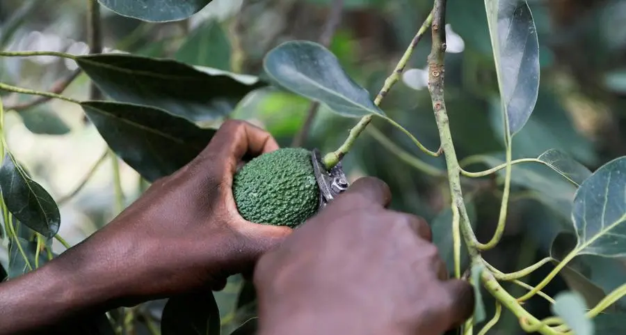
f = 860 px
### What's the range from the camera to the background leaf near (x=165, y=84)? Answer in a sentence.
The camera sees the background leaf near (x=165, y=84) at a depth of 849 millimeters.

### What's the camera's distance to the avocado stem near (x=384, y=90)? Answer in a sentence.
The depth of the avocado stem near (x=384, y=90) is 741 millimeters.

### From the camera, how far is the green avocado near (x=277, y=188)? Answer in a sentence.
The green avocado near (x=277, y=188) appears at a camera distance of 715 millimeters.

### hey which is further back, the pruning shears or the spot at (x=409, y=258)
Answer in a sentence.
Given the pruning shears and the spot at (x=409, y=258), the farther one from the lens is the pruning shears.

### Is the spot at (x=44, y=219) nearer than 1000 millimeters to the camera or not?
Yes.

